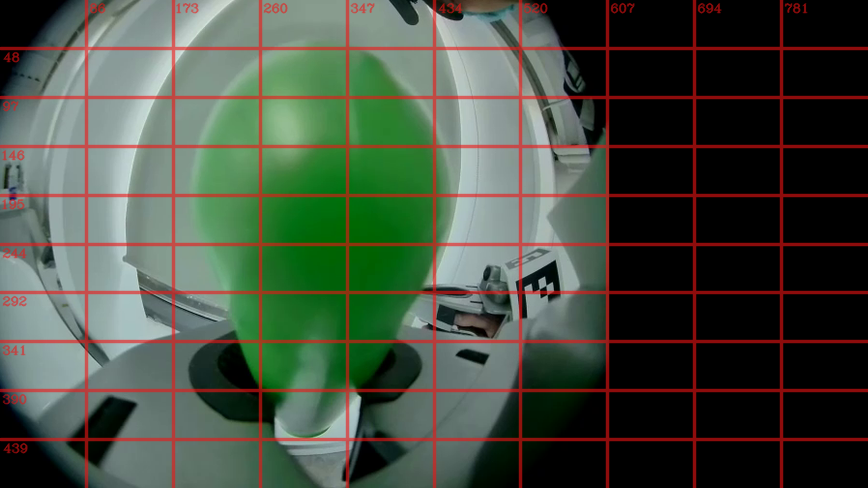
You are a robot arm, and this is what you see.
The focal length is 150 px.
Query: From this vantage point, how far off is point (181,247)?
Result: 26.9 cm
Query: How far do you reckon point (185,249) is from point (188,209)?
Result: 8.9 cm
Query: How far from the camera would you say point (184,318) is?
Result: 51.7 cm
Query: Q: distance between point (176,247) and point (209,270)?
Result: 9.6 cm
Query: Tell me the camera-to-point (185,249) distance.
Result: 27.1 cm
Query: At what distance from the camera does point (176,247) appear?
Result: 26.9 cm
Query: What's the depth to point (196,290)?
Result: 29.4 cm
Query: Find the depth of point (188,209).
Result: 25.1 cm
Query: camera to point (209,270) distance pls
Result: 28.5 cm
